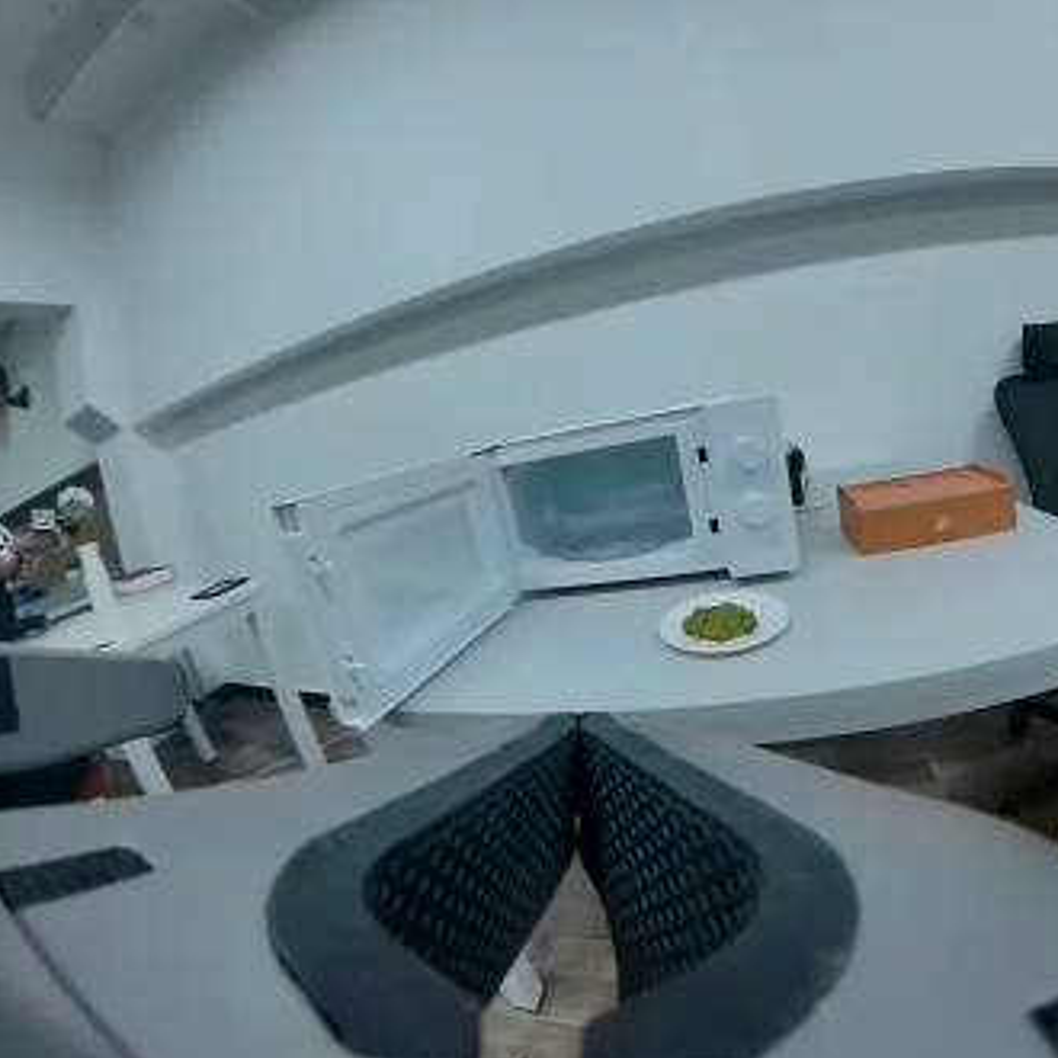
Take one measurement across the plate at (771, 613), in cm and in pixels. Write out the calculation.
Physical size ≈ 15.0 cm
Edges: (658, 623), (787, 623)
Size in pixels = 787 - 658 = 129 px
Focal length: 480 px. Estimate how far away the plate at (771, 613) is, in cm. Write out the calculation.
Depth = focal length · physical size / size in pixels = 480 · 15.0 / 129 = 55.8 cm
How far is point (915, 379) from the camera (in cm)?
116.8
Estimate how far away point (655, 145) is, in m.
1.126
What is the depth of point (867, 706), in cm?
36.9
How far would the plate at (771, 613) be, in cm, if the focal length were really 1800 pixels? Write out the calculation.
Depth = focal length · physical size / size in pixels = 1800 · 15.0 / 129 = 209.3 cm
